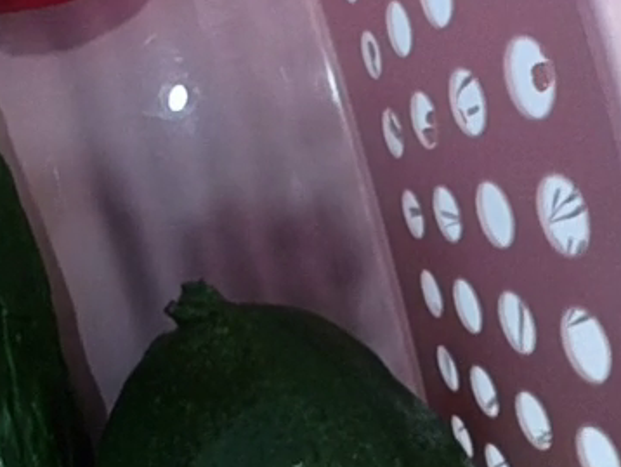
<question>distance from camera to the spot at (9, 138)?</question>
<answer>115 millimetres</answer>
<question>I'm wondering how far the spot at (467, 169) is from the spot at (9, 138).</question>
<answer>94 millimetres</answer>
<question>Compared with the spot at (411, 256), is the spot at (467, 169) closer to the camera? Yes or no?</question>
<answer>yes</answer>
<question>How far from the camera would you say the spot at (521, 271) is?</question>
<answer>71 millimetres</answer>
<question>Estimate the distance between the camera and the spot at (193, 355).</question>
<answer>83 millimetres</answer>
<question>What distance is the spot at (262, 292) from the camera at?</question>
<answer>123 millimetres</answer>
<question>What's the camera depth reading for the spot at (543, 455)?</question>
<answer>76 millimetres</answer>
